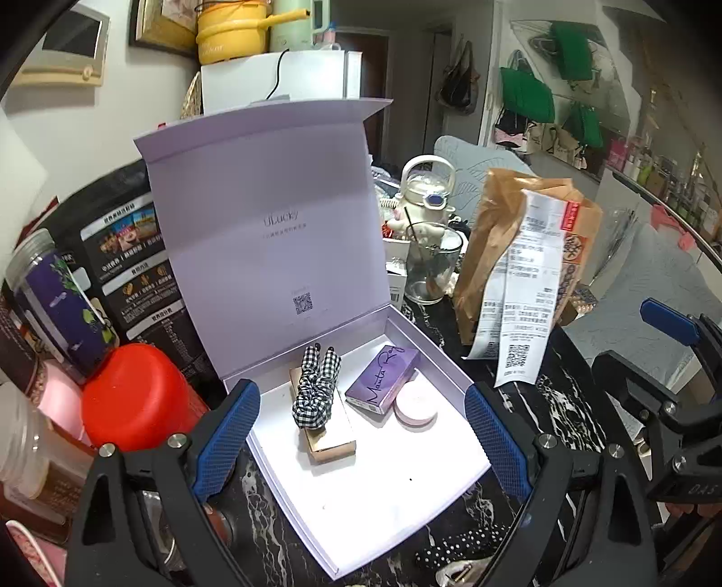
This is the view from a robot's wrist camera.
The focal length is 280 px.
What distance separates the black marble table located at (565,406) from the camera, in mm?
294 millimetres.

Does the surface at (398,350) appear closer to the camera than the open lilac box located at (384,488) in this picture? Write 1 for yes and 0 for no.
0

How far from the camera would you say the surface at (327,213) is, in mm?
265 millimetres.

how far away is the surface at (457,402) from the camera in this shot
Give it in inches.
11.6 inches.

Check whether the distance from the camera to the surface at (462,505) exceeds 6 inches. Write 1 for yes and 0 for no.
1

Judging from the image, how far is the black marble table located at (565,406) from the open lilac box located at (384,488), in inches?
10.9 inches.

